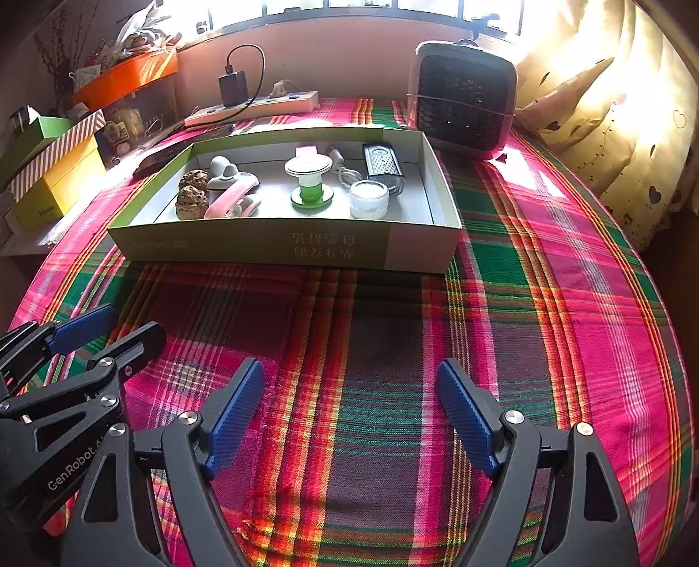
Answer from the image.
How far does the camera sit from point (217, 106)? (Unit: mm) Reply in plain English.
Depth: 412mm.
If you stretched a string from point (334, 259) straight to point (250, 468), how long would it be? (Unit: mm) Reply in plain English.
Best guess: 115mm.
depth from camera for point (466, 87)
(Unit: mm) Reply in plain English.
That's 203mm.
How far does point (289, 188) sit from point (404, 442)? (Unit: mm) Reply in plain English.
Roughly 201mm in a straight line.
Depth to point (567, 393), please. (Unit: mm) Reply in plain English.
That's 104mm.
Who's closer to the camera, point (289, 188) or point (404, 442)? Reply in plain English.
Point (404, 442) is closer.
How much distance separates the camera from point (334, 259)? (Unit: mm) Reply in plain English.
Looks like 152mm.
Is point (250, 468) less than 46mm from the camera?
no
